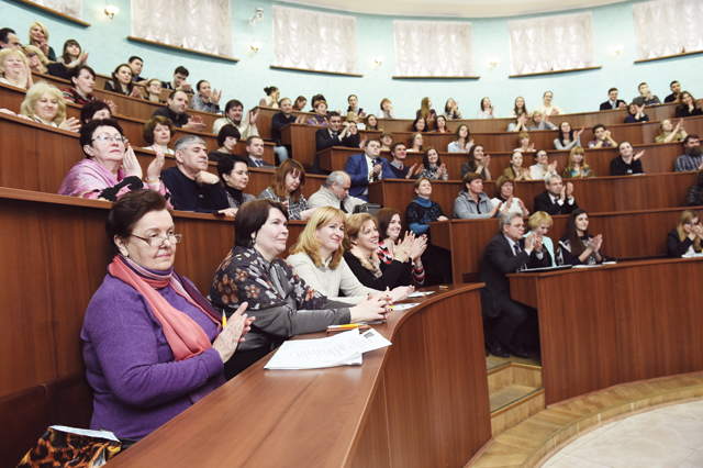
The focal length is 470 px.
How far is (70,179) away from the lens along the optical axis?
1.48m

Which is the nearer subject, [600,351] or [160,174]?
[160,174]

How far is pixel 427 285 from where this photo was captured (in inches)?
137

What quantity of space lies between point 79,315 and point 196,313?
0.26 meters

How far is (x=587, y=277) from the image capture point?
2.79 metres

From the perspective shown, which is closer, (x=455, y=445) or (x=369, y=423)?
(x=369, y=423)

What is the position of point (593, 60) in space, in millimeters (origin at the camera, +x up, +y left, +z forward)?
(3081, -4314, 8312)

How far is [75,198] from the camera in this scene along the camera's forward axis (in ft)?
3.59

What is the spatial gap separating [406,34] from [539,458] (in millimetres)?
7694

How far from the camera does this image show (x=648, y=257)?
3727 mm

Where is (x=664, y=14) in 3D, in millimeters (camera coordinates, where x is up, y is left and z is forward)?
(3756, -5357, 8000)

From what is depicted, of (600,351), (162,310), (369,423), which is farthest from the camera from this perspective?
(600,351)

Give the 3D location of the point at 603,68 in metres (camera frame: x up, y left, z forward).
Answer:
(2.93, -4.46, 8.27)

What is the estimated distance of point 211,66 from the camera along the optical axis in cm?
695

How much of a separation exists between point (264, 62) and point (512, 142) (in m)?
4.05

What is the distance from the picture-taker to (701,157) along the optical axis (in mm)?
4703

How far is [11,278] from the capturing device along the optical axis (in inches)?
35.4

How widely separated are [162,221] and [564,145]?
5589 millimetres

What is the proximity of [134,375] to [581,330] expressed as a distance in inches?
101

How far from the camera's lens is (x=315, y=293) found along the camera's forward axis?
165 centimetres

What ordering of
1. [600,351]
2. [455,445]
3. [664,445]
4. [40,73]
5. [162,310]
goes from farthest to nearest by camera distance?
1. [40,73]
2. [600,351]
3. [664,445]
4. [455,445]
5. [162,310]

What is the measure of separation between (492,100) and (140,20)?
589cm

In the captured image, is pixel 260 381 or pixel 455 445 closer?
pixel 260 381
